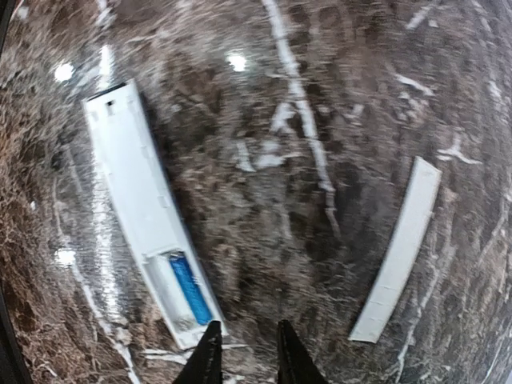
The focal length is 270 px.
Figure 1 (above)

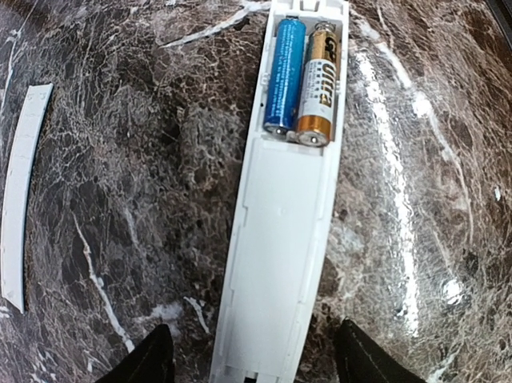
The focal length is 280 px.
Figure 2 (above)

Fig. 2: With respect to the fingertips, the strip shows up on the left side of the frame.
